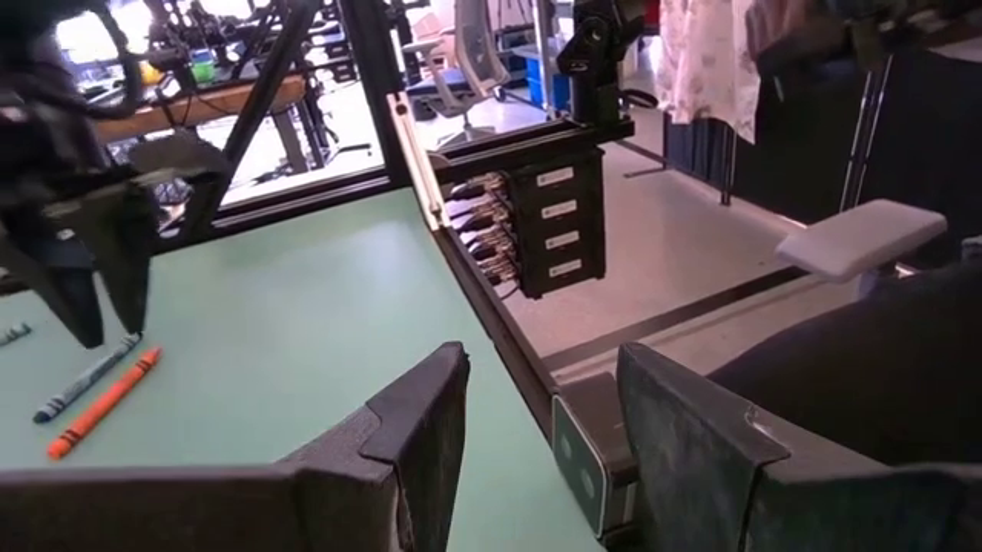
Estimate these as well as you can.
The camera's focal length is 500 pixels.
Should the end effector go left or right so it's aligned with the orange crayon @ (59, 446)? left
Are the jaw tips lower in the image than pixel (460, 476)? no
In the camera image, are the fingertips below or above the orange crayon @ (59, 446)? above
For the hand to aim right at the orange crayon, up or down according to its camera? down
